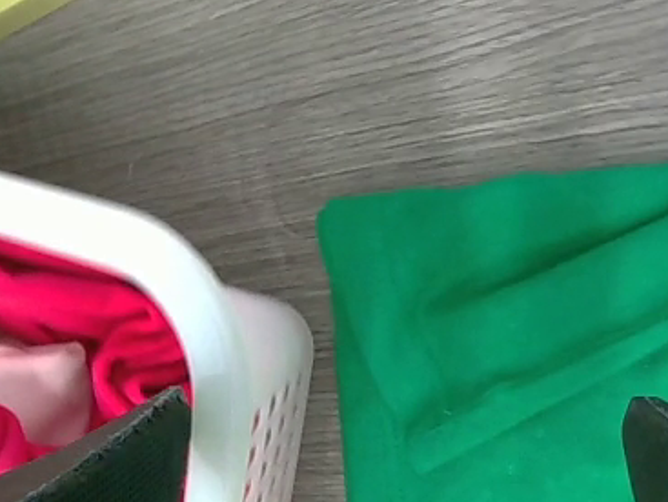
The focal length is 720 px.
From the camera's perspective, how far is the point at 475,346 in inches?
8.82

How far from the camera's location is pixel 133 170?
29.3 cm

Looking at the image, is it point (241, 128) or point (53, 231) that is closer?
point (53, 231)

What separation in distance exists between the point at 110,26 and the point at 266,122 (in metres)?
0.079

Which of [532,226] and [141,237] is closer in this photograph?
[141,237]

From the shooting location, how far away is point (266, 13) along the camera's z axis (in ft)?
0.855

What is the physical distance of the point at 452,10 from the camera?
22.8cm

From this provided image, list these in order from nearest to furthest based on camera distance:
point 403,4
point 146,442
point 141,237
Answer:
point 146,442, point 141,237, point 403,4

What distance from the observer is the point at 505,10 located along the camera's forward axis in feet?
0.722

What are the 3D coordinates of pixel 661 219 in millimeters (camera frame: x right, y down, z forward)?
(92, -9, 193)

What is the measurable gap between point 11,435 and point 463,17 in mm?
175

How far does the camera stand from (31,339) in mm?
209

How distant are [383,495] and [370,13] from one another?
0.163m

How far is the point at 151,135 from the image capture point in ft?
0.944

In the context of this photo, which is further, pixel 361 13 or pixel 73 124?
pixel 73 124

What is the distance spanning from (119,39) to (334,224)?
4.73 inches

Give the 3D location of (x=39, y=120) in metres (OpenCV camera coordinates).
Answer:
(-0.118, -0.052, 0.315)

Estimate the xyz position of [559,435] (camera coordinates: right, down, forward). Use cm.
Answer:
(7.1, 5.8, 21.4)

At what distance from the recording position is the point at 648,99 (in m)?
0.201

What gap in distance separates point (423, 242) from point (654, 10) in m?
0.096

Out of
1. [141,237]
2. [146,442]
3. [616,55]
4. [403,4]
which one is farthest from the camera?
[403,4]

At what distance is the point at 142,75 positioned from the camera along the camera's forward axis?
11.33 inches

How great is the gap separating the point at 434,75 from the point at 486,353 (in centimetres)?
9.0
